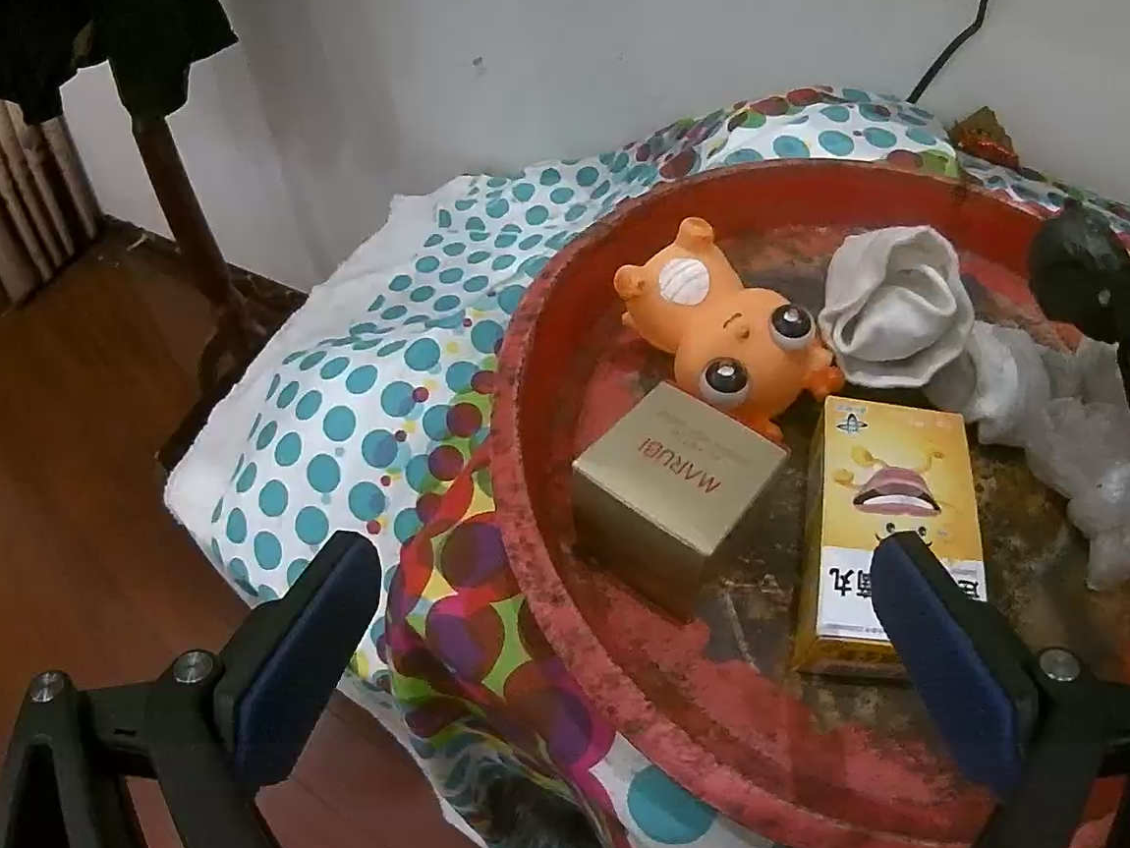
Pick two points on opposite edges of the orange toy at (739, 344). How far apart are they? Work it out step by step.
True size ≈ 7.1 cm
Edge pixels: (660, 251), (789, 403)
Apparent size = √((789 - 660)² + (403 - 251)²) = 199 px
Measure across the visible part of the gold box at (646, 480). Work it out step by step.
True size ≈ 4.4 cm
Edge pixels: (590, 446), (733, 534)
Apparent size = √((733 - 590)² + (534 - 446)²) = 168 px
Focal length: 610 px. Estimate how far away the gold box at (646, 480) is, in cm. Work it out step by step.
Distance = focal length · true size / apparent size = 610 · 4.4 / 168 = 16.0 cm
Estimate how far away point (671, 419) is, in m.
0.165
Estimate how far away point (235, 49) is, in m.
0.729
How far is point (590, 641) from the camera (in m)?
0.126
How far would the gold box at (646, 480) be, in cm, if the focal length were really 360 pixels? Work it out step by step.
Distance = focal length · true size / apparent size = 360 · 4.4 / 168 = 9.4 cm
